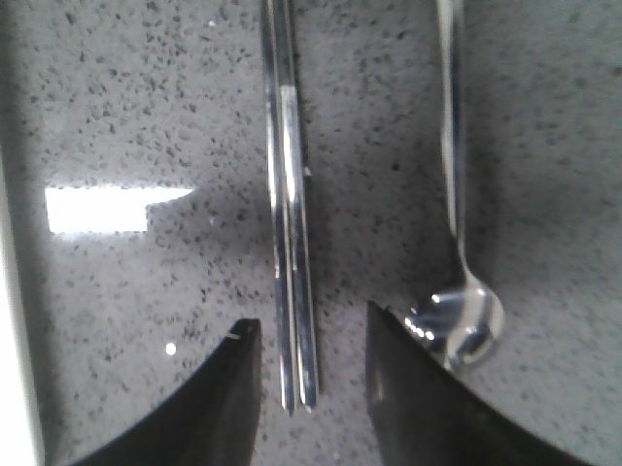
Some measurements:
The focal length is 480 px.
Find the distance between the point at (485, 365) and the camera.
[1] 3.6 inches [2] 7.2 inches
[2]

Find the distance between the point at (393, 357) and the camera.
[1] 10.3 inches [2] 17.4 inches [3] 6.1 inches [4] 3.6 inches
[4]

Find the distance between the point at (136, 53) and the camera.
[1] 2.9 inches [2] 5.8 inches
[2]

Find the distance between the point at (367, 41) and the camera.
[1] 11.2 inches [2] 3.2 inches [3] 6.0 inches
[3]

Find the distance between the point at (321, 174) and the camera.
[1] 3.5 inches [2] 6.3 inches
[2]

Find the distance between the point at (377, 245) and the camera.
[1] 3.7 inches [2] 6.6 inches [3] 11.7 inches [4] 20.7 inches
[2]

